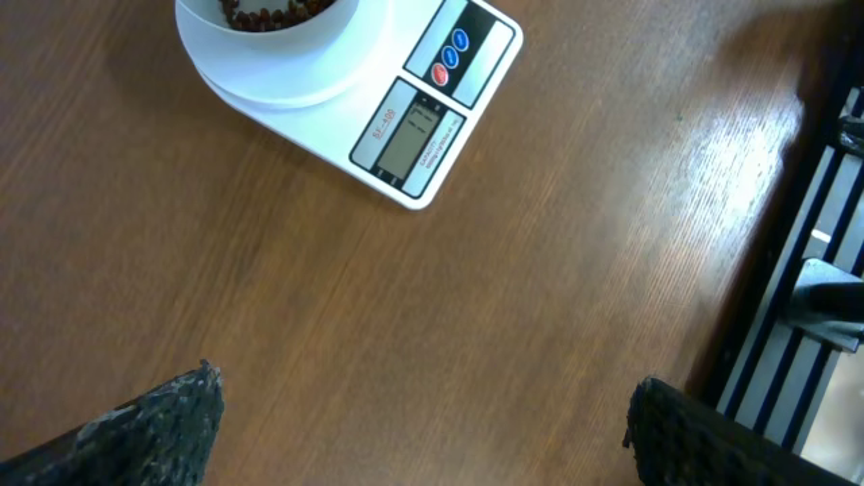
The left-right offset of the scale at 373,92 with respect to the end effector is 1.6 inches to the left.
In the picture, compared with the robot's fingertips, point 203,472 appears lower.
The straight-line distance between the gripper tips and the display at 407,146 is 8.9 inches.
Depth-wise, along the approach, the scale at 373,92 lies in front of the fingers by 9.5 inches.
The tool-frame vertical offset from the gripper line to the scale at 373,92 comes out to 1.3 inches up.
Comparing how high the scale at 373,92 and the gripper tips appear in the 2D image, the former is higher.
